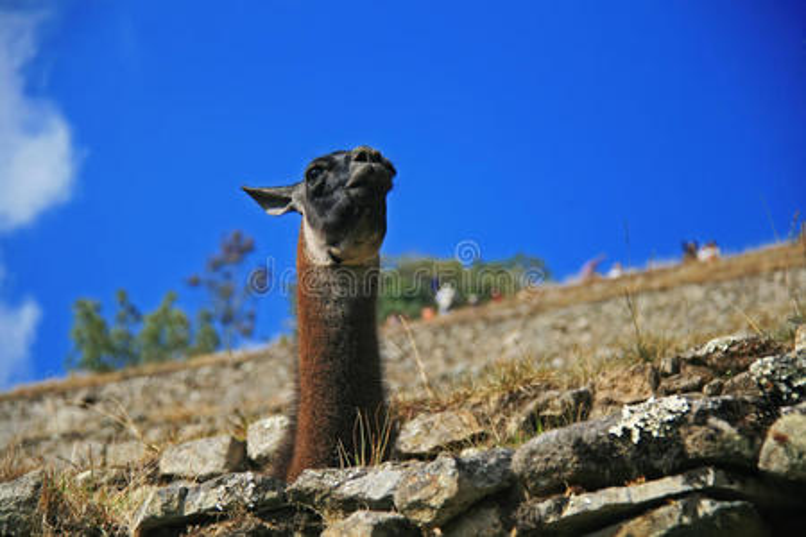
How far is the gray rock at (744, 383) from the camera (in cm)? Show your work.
Opposite edges: (721, 393), (762, 393)
True size ≈ 24.7 cm
Size in pixels = 762 − 721 = 41 px
Focal length ≈ 1510 px
Distance = focal length × true size ÷ size in pixels = 1510 × 24.7 ÷ 41 = 909.7 cm
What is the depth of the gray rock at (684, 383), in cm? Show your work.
Opposite edges: (658, 386), (706, 381)
True size ≈ 32.6 cm
Size in pixels = √((706 − 658)² + (386 − 381)²) = 48 px
Distance = focal length × true size ÷ size in pixels = 1510 × 32.6 ÷ 48 = 1025.5 cm
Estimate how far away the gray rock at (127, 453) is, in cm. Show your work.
Opposite edges: (104, 456), (145, 452)
True size ≈ 39.4 cm
Size in pixels = √((145 − 104)² + (456 − 452)²) = 41 px
Distance = focal length × true size ÷ size in pixels = 1510 × 39.4 ÷ 41 = 1451.1 cm
